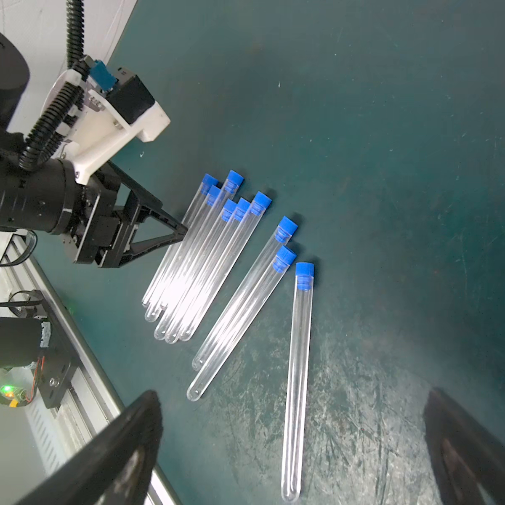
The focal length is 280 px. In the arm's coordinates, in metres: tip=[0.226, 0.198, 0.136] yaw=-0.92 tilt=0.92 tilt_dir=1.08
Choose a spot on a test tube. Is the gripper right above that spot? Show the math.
Test tube: at (272, 276)
Where the gripper would land: (374, 381)
Error right in the picture ≈ -0.083 m
Error up in the picture ≈ 0.078 m
Picture right, in the arm's axes = (cos(yaw), sin(yaw)) = (cos(-0.92), sin(-0.92)) = (0.606, -0.796)
Picture up, in the arm's axes = (-sin(yaw), cos(yaw)) = (0.796, 0.606)
Move = error right × picture right + error up × picture up = -0.083 × (0.606, -0.796) + 0.078 × (0.796, 0.606) = (0.012, 0.113) m
Goal = tip + move = (0.226, 0.198) + (0.012, 0.113) = (0.238, 0.311) m
Length of the move = √(0.012² + 0.113²) = 0.114 m
Lined up (within 0.02 m)? 0.114 ≥ 0.02, so no
